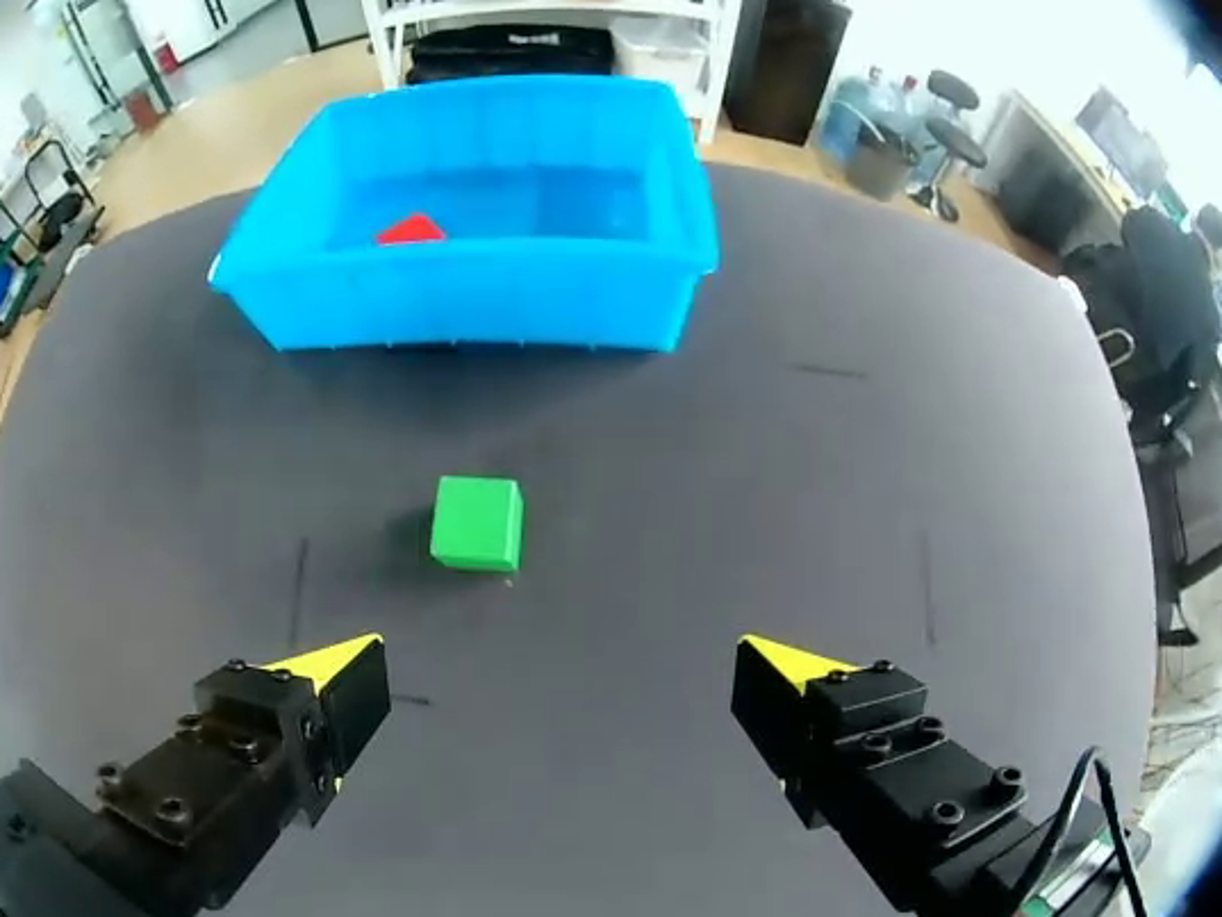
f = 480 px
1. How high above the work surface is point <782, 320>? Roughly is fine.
Its height is 0 cm.
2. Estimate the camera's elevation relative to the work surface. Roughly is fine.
The camera is at 20 cm.
